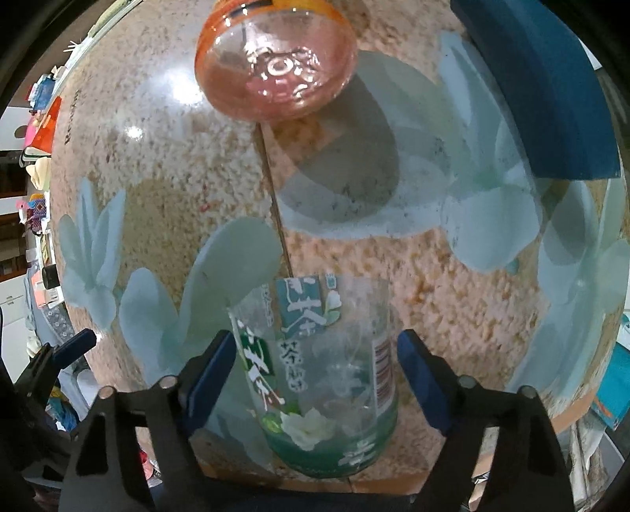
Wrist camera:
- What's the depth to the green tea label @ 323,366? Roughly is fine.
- Estimated at 6 cm.
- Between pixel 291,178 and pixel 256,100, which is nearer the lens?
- Pixel 256,100, it seems.
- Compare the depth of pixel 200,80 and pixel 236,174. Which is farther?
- I think pixel 236,174.
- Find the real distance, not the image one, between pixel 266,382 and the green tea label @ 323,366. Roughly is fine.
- approx 2 cm
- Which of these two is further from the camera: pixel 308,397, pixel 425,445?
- Pixel 425,445, I'd say.
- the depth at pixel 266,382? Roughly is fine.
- About 7 cm.
